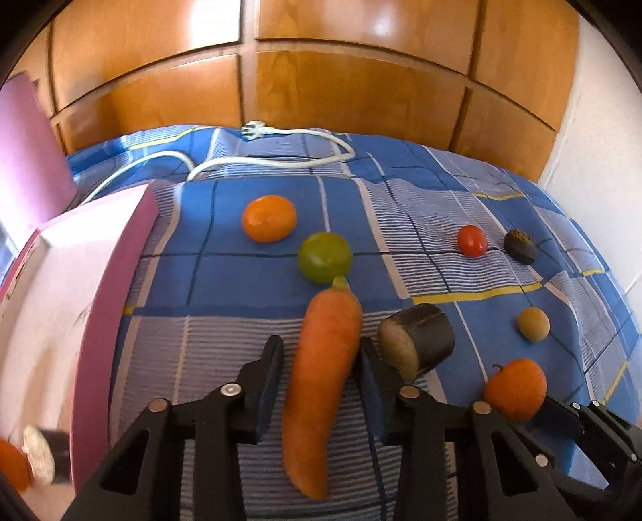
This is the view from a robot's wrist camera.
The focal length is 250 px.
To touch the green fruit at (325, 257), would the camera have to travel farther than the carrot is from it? Yes.
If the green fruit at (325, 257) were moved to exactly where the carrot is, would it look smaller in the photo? No.
